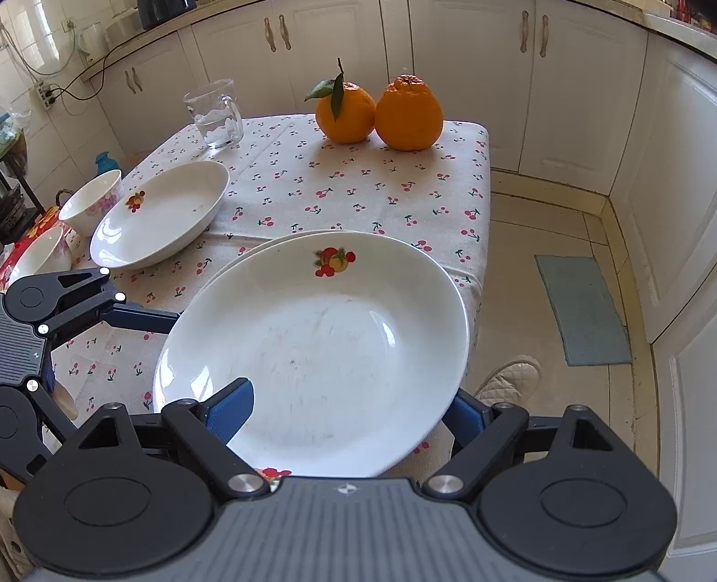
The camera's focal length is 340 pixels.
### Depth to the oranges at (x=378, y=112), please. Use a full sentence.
The oranges at (x=378, y=112) lies at roughly 14.0 inches from the camera.

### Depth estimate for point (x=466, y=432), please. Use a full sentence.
From the lens, point (x=466, y=432) is about 4.1 inches away.

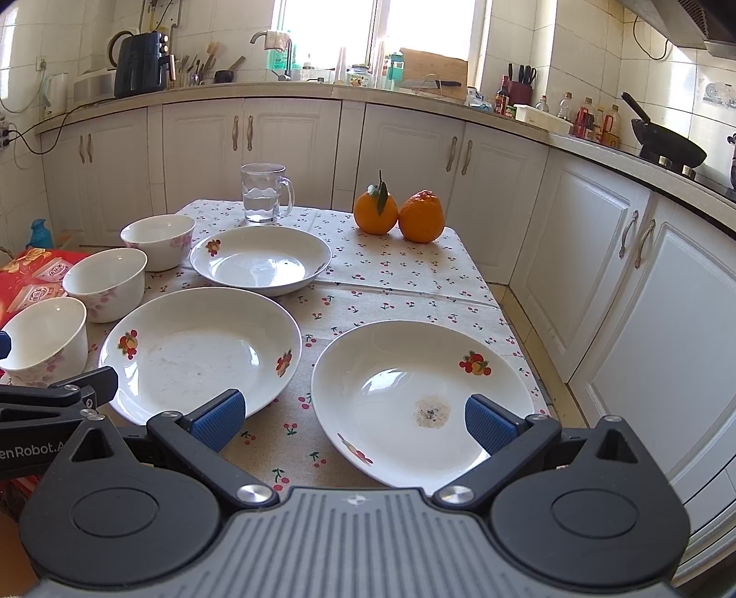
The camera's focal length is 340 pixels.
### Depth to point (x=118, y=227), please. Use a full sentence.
Point (x=118, y=227) lies at roughly 53.5 inches from the camera.

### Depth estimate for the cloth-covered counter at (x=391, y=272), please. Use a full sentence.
From the lens, the cloth-covered counter at (x=391, y=272) is about 19.2 inches away.

